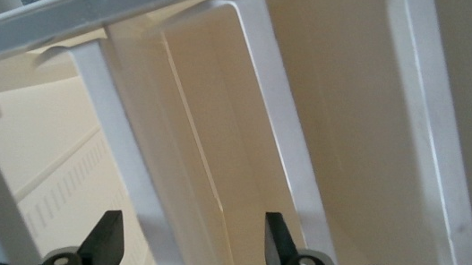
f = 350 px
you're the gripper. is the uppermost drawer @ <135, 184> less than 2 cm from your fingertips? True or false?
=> false
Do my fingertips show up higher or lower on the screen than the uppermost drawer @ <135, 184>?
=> lower
